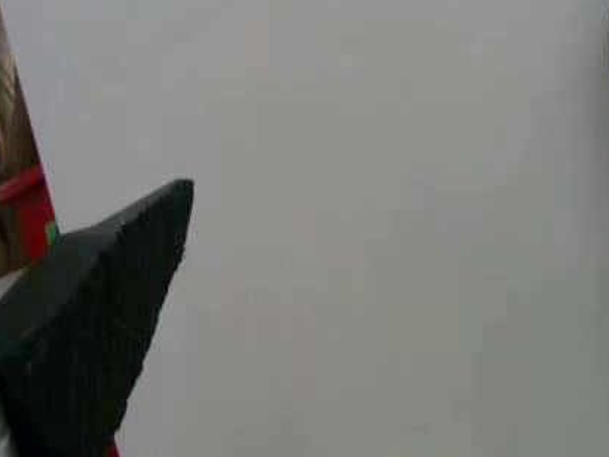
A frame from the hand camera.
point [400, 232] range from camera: 49.9 cm
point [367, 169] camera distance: 50.0 cm
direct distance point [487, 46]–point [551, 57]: 6.4 cm
